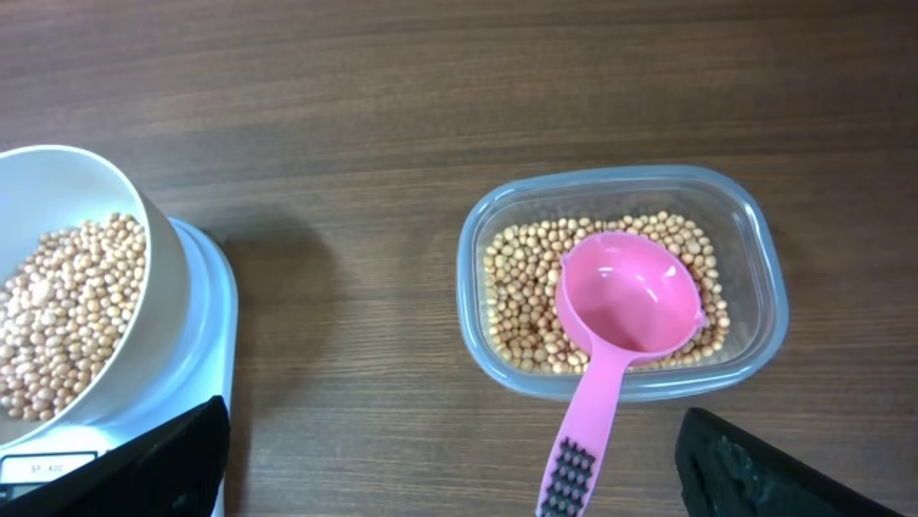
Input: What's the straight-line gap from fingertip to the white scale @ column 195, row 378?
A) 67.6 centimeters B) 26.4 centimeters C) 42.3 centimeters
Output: B
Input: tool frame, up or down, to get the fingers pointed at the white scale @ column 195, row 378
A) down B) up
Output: A
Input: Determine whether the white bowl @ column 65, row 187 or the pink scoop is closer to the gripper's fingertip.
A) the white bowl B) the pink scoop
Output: B
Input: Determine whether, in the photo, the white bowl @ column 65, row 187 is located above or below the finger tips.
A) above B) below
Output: A
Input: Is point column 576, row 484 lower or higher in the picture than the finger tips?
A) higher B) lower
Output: B
